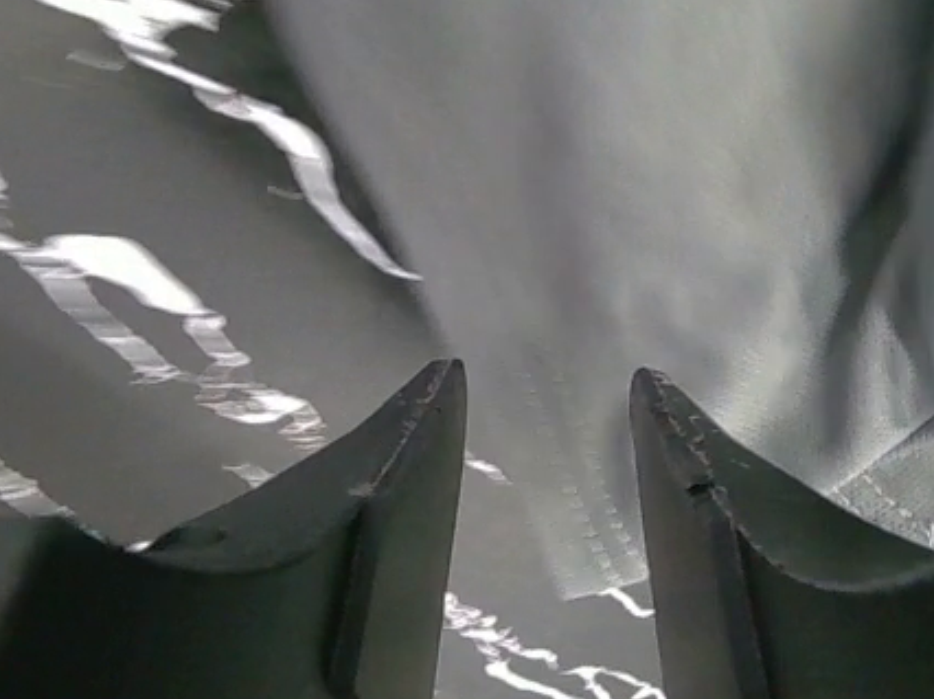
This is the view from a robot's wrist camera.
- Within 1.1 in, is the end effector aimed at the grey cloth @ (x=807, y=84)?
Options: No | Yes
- No
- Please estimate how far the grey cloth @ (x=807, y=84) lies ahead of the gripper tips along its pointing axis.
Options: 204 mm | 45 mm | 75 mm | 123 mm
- 45 mm
